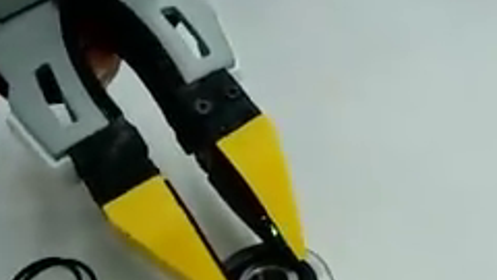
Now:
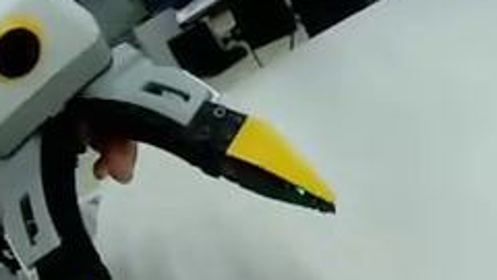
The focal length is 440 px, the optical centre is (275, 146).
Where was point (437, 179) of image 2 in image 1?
[341, 126]
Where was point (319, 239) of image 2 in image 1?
hidden
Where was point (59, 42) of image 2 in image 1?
moved
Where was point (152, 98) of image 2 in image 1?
moved
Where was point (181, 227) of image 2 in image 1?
hidden
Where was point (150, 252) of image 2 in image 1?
hidden
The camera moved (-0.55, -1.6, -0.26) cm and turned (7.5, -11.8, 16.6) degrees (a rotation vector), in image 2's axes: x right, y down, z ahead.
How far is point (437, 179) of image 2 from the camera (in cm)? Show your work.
Same point in image 1: (341, 126)
Lens distortion: too large to triangulate
Estimated depth ~ 23.5 cm
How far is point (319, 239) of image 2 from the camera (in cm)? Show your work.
Same point in image 1: hidden, so can't triangulate
Estimated depth ~ 24.1 cm
